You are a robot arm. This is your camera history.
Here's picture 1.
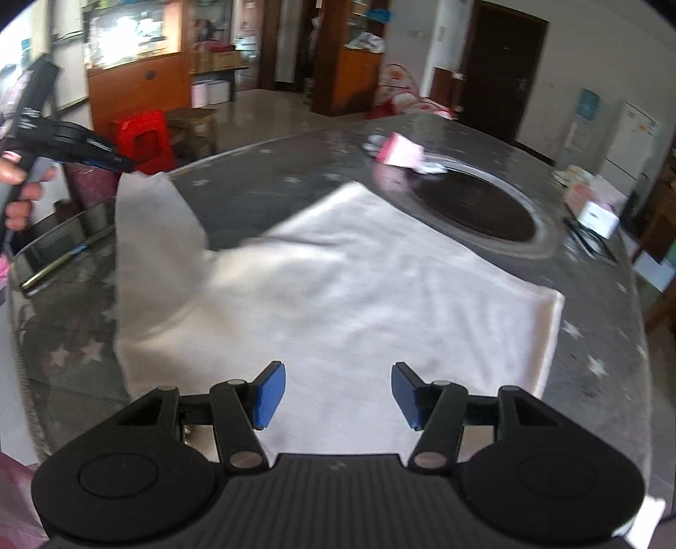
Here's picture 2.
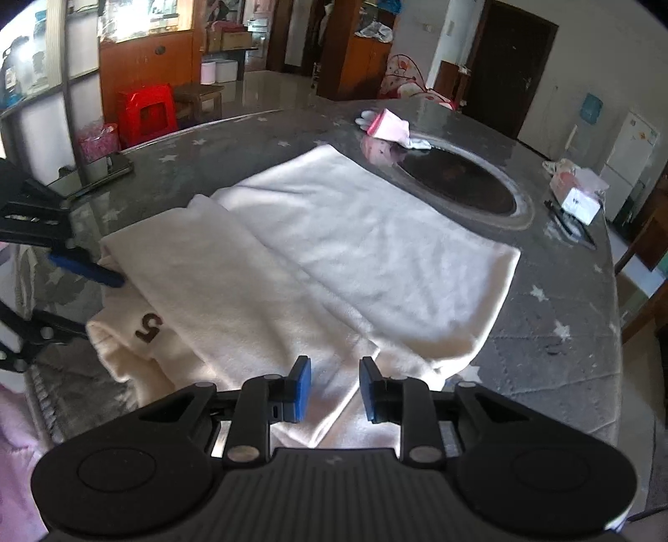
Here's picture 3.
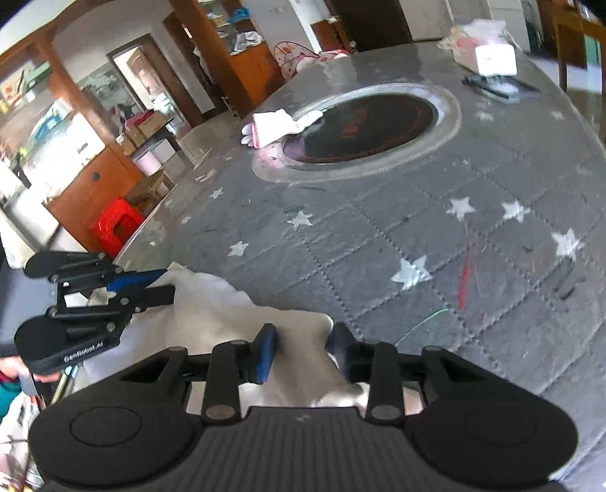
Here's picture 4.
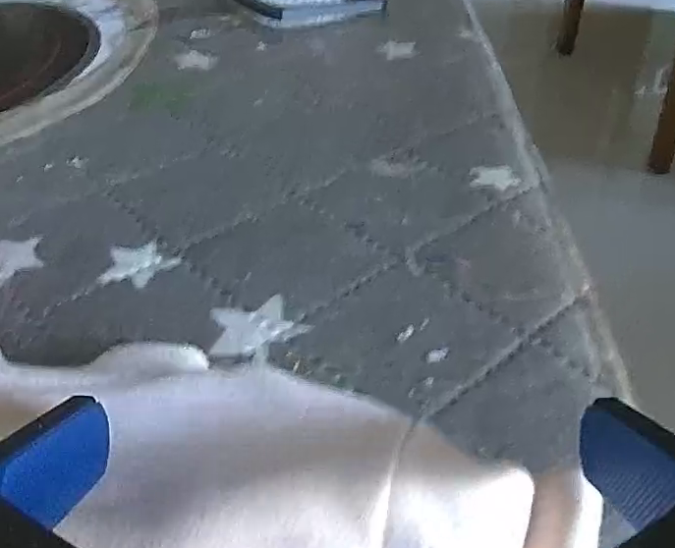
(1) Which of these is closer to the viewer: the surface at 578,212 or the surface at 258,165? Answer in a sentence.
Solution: Pretty sure it's the surface at 258,165.
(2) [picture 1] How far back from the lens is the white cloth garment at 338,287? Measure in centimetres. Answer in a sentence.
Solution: It's about 25.9 cm away.
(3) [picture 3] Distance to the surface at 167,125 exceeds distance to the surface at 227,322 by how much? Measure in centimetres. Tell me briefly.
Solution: 346.3 cm.
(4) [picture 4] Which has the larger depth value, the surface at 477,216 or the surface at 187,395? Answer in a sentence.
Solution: The surface at 477,216 is the more distant one.
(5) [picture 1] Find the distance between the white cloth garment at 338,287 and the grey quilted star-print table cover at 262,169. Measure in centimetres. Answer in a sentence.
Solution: It's about 26.0 cm.
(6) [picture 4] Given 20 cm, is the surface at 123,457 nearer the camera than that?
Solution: yep
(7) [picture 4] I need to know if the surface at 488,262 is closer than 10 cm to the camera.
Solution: nope
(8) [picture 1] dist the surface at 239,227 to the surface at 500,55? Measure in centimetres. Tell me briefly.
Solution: Straight line: 459.4 cm.
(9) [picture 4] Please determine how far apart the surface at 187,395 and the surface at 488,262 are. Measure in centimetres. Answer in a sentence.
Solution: I'd say 12.8 cm.
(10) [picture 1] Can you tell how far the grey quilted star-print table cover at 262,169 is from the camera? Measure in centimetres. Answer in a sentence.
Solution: It's roughly 41.9 cm from the lens.
